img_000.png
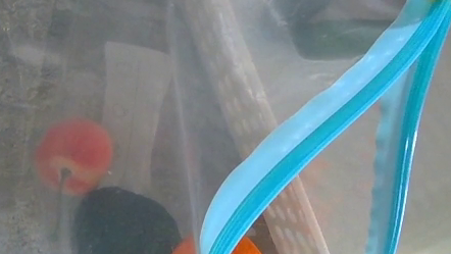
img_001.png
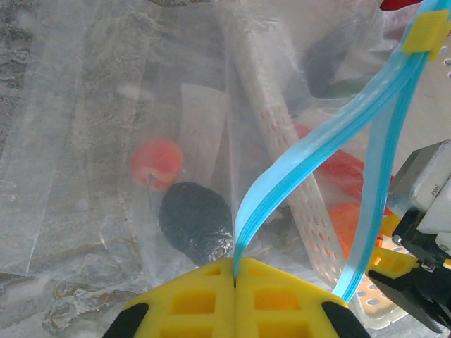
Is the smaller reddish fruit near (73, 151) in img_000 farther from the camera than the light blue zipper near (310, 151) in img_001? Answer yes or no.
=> Yes.
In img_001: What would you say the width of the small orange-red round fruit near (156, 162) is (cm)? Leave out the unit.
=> 4.6
